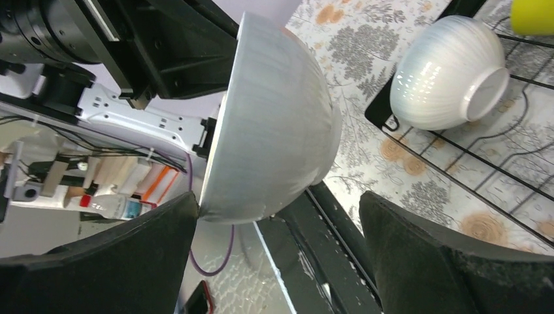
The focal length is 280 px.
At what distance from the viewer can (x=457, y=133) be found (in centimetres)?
33.9

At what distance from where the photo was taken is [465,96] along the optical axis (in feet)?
0.847

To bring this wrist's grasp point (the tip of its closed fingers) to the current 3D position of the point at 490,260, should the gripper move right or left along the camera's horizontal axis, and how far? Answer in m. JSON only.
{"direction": "right", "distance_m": 0.043}

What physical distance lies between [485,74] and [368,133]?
7.58 inches

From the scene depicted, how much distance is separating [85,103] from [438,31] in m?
0.487

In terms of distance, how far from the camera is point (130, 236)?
0.276 ft

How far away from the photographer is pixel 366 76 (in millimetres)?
468

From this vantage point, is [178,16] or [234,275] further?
[234,275]

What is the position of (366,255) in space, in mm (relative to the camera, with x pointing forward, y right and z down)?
(376, 116, 127)

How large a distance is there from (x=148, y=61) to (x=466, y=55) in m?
0.262

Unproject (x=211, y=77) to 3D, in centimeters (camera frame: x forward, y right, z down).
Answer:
(19.9, -4.8, -5.8)

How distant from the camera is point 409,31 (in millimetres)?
433

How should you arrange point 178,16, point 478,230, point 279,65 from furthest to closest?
point 478,230, point 178,16, point 279,65

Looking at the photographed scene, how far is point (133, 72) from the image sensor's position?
0.186 metres

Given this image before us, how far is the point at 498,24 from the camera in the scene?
34.3 cm

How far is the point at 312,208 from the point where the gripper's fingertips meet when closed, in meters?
0.324

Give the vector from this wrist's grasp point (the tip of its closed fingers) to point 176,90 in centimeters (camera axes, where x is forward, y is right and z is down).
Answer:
(5.3, -7.3, -6.8)

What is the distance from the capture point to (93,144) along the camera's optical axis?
75.1cm

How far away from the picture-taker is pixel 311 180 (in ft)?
0.476

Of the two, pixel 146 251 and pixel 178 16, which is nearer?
pixel 146 251

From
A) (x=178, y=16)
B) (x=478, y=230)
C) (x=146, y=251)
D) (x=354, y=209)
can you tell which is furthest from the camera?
(x=354, y=209)

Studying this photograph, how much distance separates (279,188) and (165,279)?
5.8cm

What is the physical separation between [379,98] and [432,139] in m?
0.088

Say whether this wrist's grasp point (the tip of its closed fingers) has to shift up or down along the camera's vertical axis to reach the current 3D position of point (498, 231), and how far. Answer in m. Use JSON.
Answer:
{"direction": "down", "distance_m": 0.054}

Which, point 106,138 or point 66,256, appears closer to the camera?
point 66,256

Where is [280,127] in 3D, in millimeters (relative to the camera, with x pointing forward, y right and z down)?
(116, 0, -13)

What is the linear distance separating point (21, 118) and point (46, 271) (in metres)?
0.768
